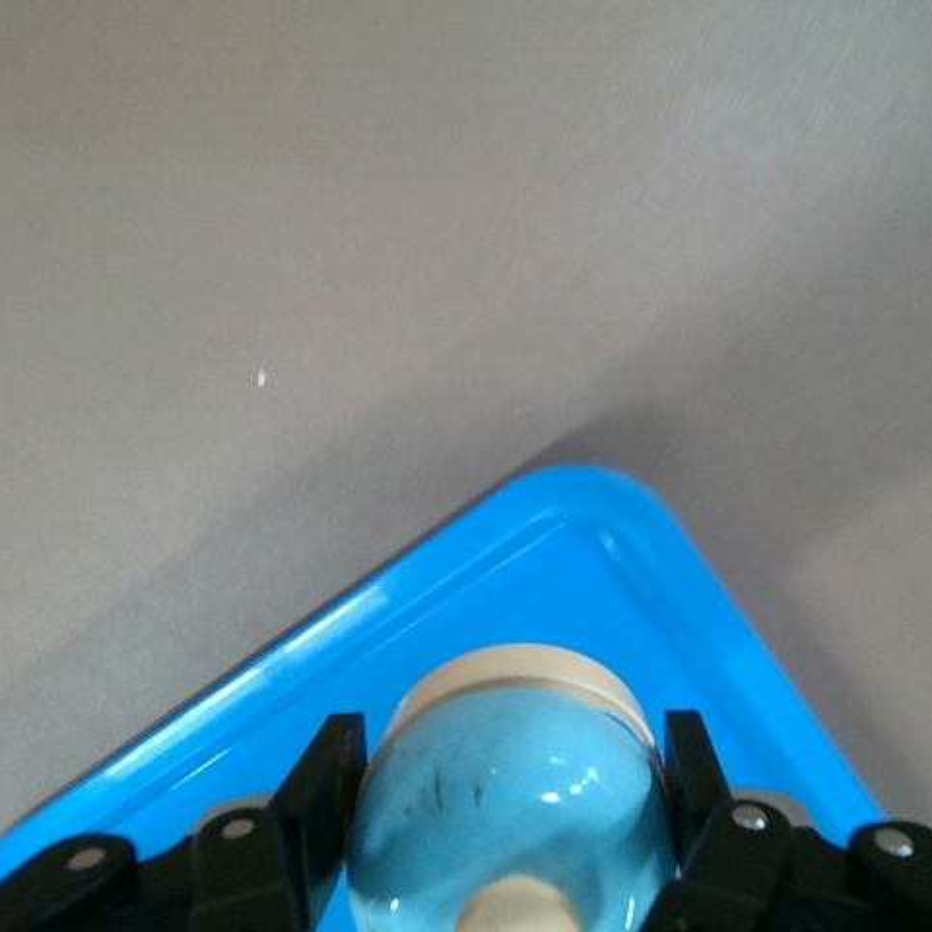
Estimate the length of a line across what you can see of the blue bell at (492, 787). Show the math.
True size: about 5.3 cm
Opposite edges: (362, 787), (665, 787)
Size in pixels = 665 - 362 = 303 px
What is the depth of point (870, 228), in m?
0.24
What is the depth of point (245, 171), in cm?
24.0
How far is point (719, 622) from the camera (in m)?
0.23
